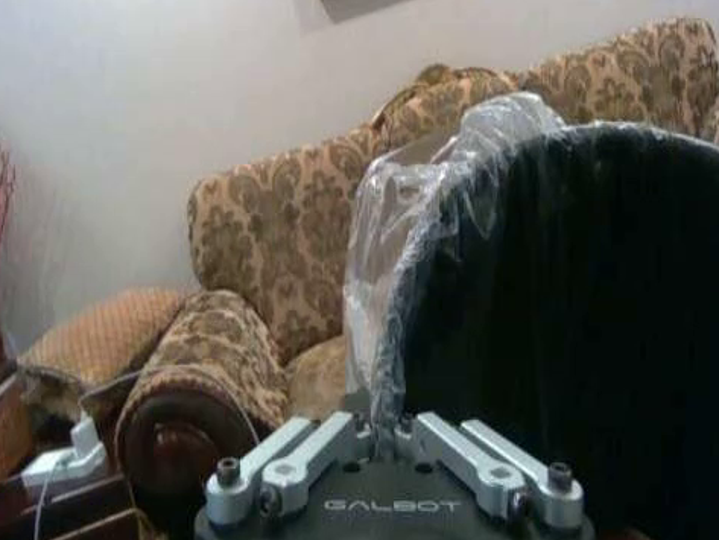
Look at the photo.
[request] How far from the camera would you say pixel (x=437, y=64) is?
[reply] 198.5 centimeters
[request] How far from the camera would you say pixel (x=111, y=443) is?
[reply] 133.9 centimeters
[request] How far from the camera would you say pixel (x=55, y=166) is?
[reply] 189.3 centimeters
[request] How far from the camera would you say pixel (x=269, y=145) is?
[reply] 199.9 centimeters
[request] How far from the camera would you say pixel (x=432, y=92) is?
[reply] 184.0 centimeters
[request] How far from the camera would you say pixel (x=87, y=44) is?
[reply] 185.0 centimeters
